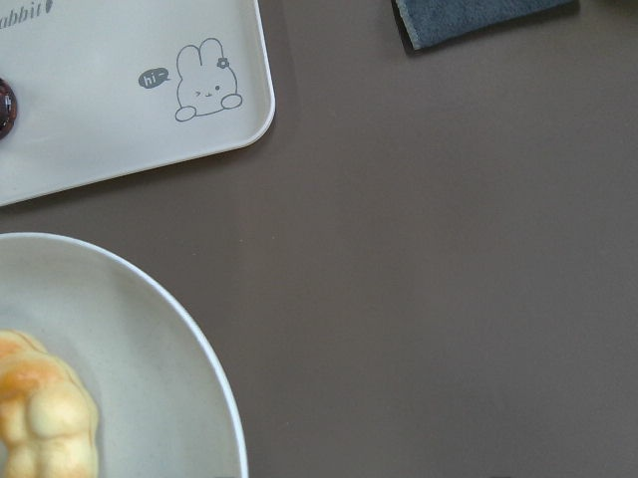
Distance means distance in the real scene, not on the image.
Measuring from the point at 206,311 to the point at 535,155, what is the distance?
0.275 m

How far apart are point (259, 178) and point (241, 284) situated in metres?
0.086

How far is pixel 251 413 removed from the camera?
1.184 feet

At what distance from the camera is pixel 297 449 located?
0.352 meters

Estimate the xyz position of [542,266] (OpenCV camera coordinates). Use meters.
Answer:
(0.156, 0.020, 0.322)

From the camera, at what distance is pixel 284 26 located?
0.370 metres

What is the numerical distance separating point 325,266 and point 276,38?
0.188m

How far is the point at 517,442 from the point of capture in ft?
1.052

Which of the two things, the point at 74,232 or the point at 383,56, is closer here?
the point at 383,56

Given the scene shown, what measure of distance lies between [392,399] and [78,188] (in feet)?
1.040

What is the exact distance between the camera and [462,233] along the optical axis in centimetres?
33.5

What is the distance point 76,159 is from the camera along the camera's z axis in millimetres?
402

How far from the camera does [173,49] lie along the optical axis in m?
0.387

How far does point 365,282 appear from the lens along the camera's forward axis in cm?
34.7

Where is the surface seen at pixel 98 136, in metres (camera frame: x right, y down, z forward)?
(-0.192, -0.087, 0.398)

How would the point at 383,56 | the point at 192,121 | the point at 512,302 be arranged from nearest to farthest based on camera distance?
the point at 512,302 → the point at 383,56 → the point at 192,121

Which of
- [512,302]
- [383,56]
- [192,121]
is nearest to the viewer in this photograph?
[512,302]

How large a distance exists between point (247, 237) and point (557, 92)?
0.827 feet

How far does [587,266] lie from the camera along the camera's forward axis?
31.7cm

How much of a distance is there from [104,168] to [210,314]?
0.515 ft

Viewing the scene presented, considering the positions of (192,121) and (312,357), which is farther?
(192,121)

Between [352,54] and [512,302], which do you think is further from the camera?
[352,54]

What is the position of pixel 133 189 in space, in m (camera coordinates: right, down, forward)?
(-0.159, -0.041, 0.391)
